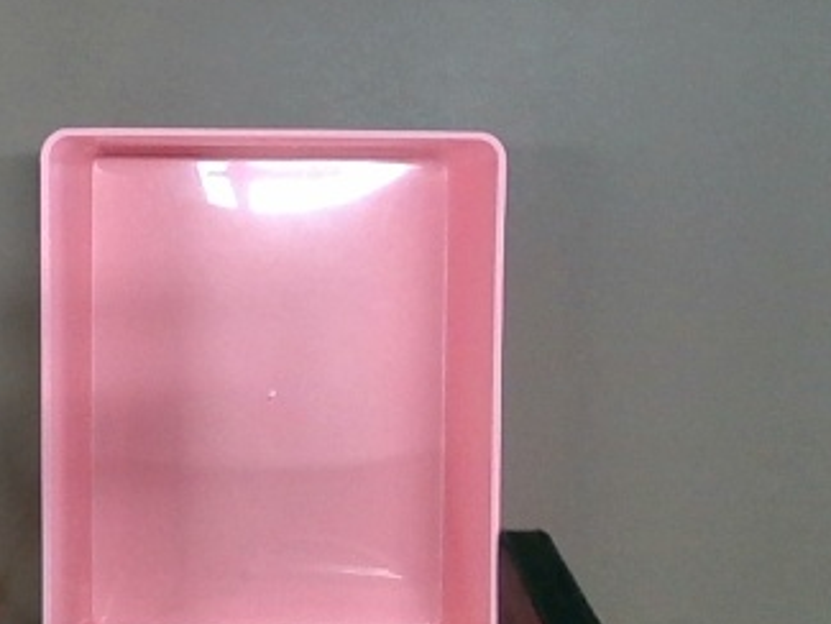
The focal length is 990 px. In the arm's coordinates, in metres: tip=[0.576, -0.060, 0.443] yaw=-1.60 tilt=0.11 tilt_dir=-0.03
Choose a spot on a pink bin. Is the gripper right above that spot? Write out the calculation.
Pink bin: pixel (274, 300)
Where the gripper would land: (248, 282)
Error right in the image ≈ 0.016 m
Error up in the image ≈ -0.011 m
Image right, in the arm's axes = (cos(yaw), sin(yaw)) = (cos(-1.60), sin(-1.60)) = (-0.029, -1.000)
Image up, in the arm's axes = (-sin(yaw), cos(yaw)) = (1.000, -0.029)
Move = error right · image right + error up · image up = 0.016 · (-0.029, -1.000) + (-0.011) · (1.000, -0.029) = (-0.011, -0.016) m
Target = tip + move = (0.576, -0.060) + (-0.011, -0.016) = (0.565, -0.076) m
Length of the move = √((-0.011)² + (-0.016)²) = 0.019 m
Lined up (within 0.02 m)? 0.019 < 0.02, so yes
